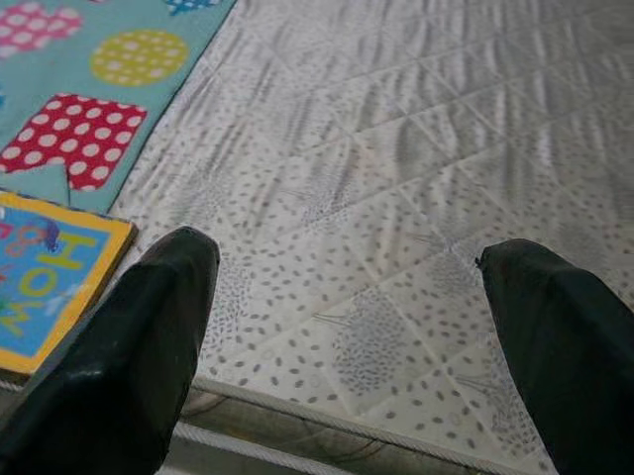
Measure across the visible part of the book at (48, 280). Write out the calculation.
True span: about 17.0 cm
Edges: (24, 373), (67, 209)
Span in pixels = sqrt((67 - 24)^2 + (373 - 209)^2) = 170 px
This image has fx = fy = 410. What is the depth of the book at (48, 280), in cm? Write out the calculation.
Depth = focal length * true span / span in pixels = 410 * 17.0 / 170 = 41.0 cm
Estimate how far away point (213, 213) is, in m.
0.46
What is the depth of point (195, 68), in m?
0.58
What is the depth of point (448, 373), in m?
0.39
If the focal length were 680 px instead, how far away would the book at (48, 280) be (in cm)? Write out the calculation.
Depth = focal length * true span / span in pixels = 680 * 17.0 / 170 = 68.0 cm
